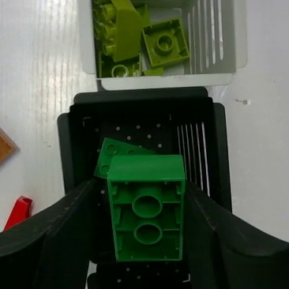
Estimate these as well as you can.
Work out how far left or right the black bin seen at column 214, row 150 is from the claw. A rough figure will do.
4 centimetres to the right.

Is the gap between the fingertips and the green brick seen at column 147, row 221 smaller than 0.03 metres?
Yep.

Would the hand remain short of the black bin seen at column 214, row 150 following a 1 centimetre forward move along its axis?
Yep.

